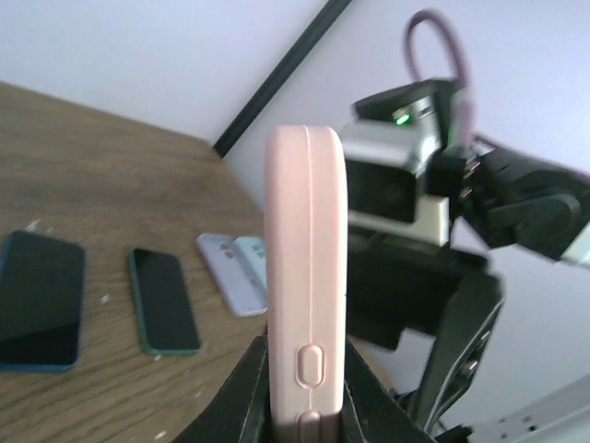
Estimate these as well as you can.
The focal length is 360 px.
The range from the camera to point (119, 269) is 43 cm.
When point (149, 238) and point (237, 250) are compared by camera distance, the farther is point (237, 250).
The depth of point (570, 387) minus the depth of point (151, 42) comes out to -26 cm.
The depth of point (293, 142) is 6 cm.
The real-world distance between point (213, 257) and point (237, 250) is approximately 7 cm.
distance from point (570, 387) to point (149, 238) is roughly 53 cm
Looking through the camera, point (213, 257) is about 57 cm away.
